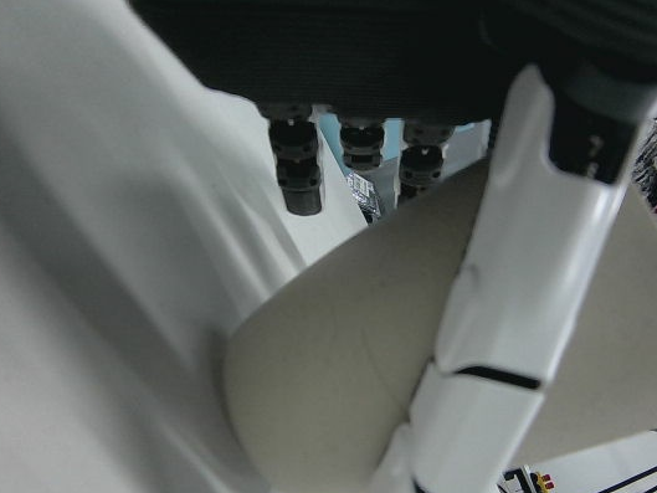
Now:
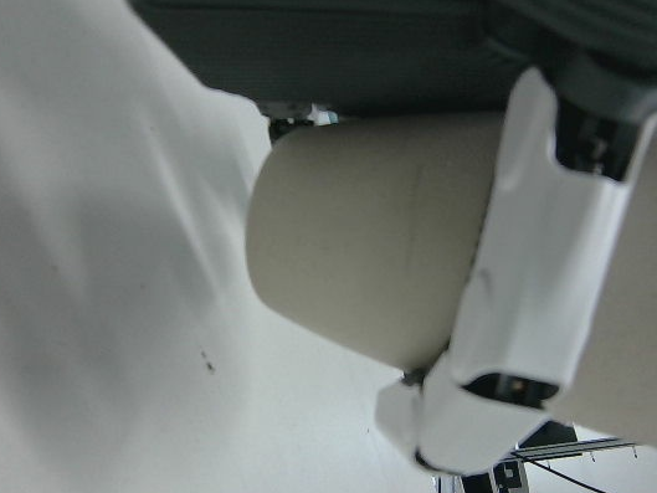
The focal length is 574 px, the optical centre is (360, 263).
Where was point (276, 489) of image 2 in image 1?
out of view
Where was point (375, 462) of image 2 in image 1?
hidden
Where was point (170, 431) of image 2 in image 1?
hidden
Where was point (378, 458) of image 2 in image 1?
hidden
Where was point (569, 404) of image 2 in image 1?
on the gripper
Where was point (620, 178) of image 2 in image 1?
on the gripper
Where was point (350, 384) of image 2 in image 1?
hidden
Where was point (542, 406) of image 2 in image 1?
on the gripper
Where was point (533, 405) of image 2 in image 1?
on the gripper
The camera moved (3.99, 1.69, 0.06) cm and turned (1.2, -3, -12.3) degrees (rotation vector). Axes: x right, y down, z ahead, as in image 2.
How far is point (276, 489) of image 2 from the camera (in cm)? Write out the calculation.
Same point in image 1: out of view, so can't triangulate
Estimated depth ≈ 25.5 cm
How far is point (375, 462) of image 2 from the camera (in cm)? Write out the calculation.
Same point in image 1: hidden, so can't triangulate
Estimated depth ≈ 42.5 cm
